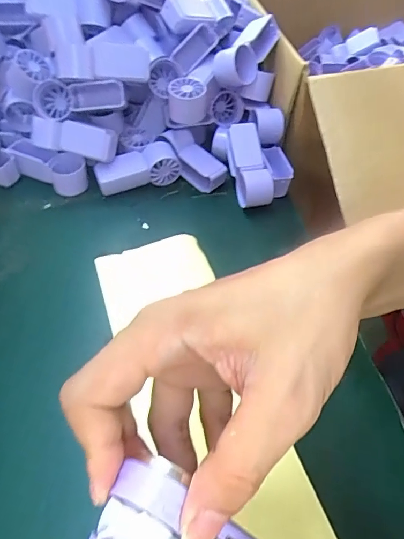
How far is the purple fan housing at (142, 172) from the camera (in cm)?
46.8
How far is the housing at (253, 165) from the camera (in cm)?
46.5
